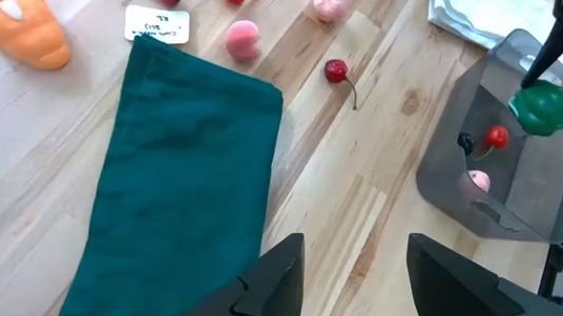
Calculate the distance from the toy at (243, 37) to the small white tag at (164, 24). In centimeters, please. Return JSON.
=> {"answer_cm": 7.0}
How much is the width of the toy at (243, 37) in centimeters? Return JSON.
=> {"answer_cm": 2.8}
